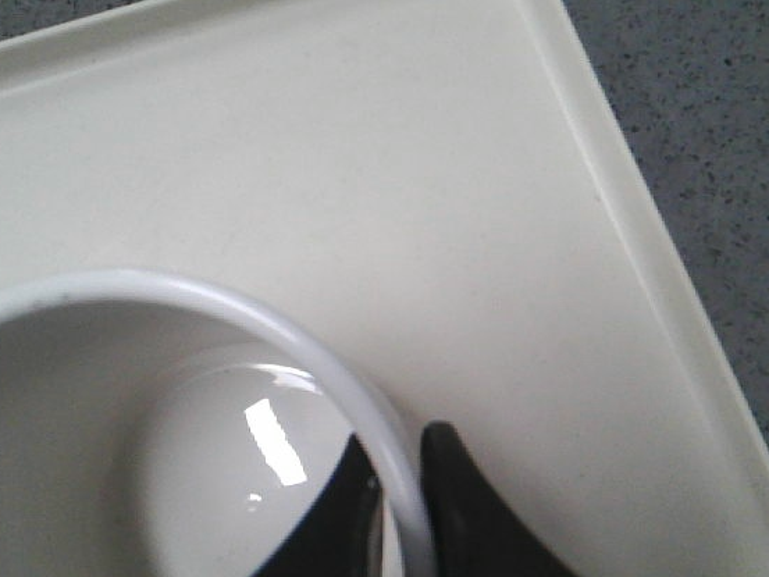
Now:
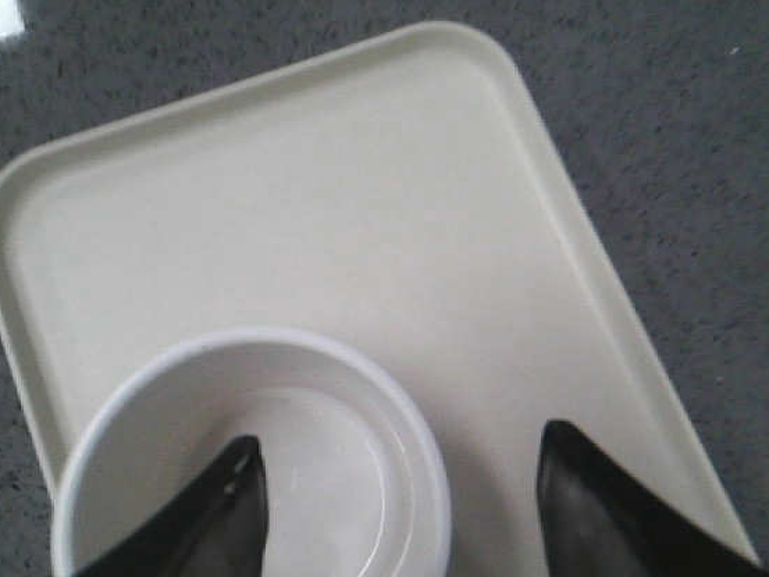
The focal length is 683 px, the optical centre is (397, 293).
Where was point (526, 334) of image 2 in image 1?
[552, 312]
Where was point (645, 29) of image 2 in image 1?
out of view
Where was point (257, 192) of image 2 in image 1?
[220, 124]
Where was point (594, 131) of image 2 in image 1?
[648, 60]
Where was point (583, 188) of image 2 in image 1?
[631, 131]
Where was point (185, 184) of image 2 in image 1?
[130, 111]
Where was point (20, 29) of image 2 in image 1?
out of view
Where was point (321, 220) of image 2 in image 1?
[299, 161]
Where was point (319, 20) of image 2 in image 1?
out of view
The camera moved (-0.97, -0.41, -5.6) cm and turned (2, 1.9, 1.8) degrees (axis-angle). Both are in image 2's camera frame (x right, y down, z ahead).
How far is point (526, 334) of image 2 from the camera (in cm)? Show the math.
Match in image 1: (552, 312)
Lens distortion: small
Corrected for the turn = (552, 312) rotated by (-2, -1.9, -1.8) degrees = (529, 331)
Disparity in x = 529 - 526 = 3 px, too small to triangulate
Estimated depth: about 27.3 cm
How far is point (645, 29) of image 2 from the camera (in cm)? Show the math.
Match in image 1: out of view, so can't triangulate
Estimated depth: about 31.4 cm
